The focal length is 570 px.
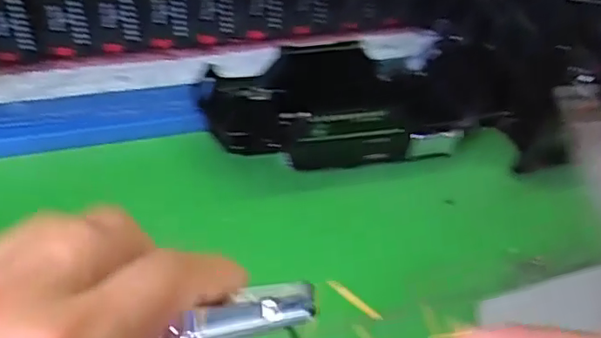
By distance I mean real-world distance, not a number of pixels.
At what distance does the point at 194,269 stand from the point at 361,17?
654mm

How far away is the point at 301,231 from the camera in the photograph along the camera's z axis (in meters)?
0.54

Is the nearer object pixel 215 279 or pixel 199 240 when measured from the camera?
pixel 215 279

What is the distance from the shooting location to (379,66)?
0.67 meters

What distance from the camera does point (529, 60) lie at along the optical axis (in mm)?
643

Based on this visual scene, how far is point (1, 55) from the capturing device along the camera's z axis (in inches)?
25.76

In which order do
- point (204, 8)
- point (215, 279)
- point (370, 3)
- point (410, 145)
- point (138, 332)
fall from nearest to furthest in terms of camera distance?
point (138, 332), point (215, 279), point (410, 145), point (204, 8), point (370, 3)

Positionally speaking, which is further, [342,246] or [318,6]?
[318,6]

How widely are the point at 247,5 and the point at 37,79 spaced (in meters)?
0.26

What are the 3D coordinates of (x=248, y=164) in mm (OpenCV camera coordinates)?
(-53, -5, 581)

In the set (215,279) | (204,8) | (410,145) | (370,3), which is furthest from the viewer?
(370,3)

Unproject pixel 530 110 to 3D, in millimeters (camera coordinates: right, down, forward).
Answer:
(259, -66, 640)

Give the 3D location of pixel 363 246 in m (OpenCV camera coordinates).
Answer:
(0.059, 0.073, 0.536)

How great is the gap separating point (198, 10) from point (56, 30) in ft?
0.53

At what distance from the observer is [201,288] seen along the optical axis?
6.51 inches

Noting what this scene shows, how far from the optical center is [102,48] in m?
0.69

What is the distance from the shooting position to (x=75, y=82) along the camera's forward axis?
66.1 cm

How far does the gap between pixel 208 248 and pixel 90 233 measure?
0.36 meters

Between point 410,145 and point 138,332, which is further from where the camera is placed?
point 410,145

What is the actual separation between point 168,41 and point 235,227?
0.937 feet

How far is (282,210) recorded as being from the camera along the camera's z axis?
1.819 ft

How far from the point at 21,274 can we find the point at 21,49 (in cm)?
59.5

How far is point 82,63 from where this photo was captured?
27.66 inches
